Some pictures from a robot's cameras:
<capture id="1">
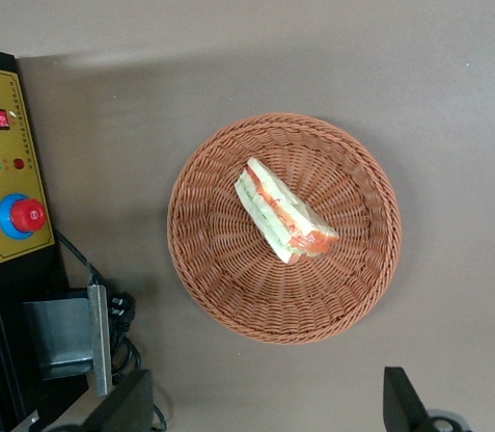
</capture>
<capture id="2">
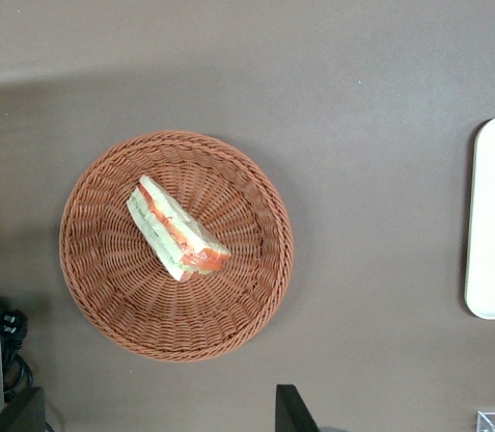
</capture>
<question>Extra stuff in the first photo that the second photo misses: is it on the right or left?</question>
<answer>Left</answer>
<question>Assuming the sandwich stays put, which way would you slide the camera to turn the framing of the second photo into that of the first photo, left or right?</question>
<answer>Left</answer>
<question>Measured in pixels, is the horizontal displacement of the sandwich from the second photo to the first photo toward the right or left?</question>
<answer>Right</answer>
